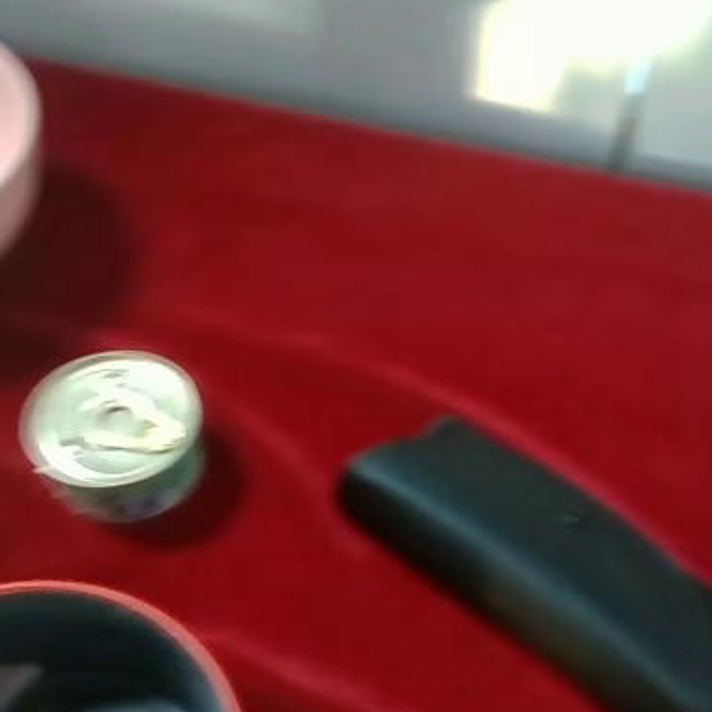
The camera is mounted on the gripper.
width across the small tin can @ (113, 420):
69 mm
